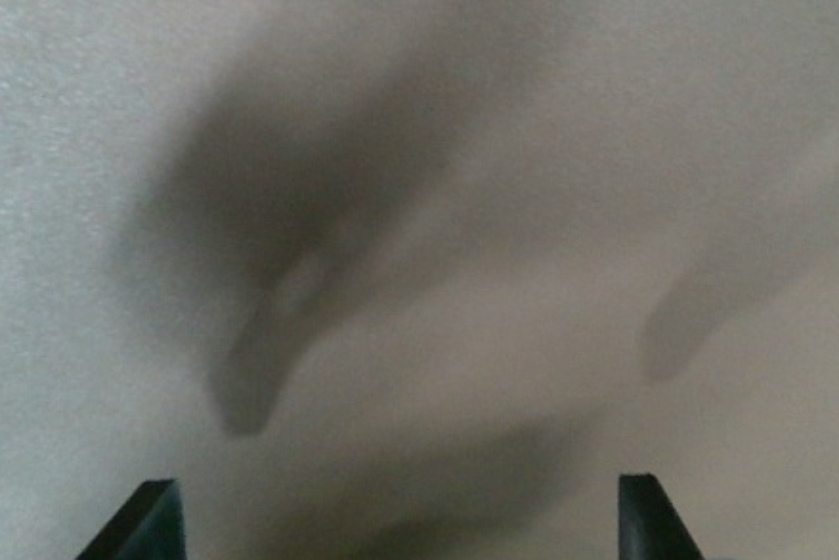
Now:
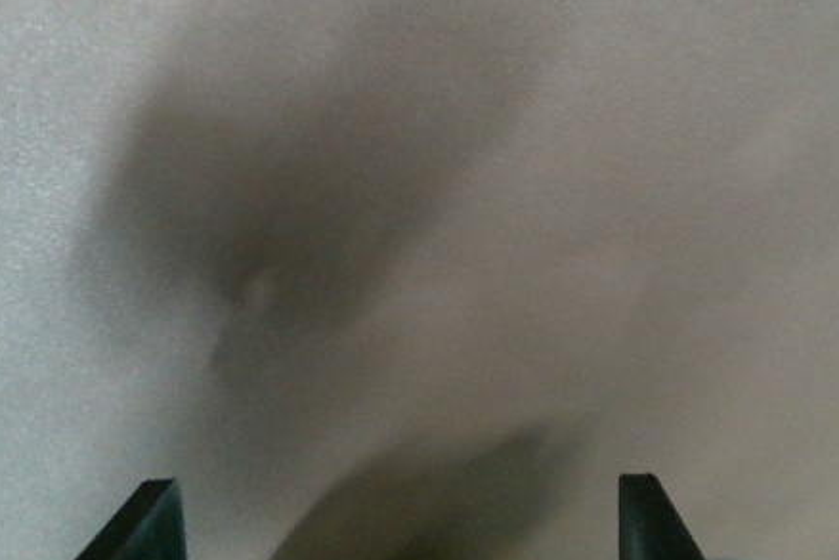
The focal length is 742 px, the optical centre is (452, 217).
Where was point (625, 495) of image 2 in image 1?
on the gripper
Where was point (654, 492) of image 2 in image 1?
on the gripper
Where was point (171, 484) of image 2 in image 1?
on the gripper
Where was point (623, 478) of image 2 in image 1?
on the gripper
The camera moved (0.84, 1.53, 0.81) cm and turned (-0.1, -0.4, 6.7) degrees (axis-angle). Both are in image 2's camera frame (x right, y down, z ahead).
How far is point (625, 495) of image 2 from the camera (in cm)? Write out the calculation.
In image 1: it moves with the camera, so can't triangulate
Estimated depth ≈ 14.2 cm
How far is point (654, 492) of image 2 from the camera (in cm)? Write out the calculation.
In image 1: it moves with the camera, so can't triangulate
Estimated depth ≈ 13.9 cm
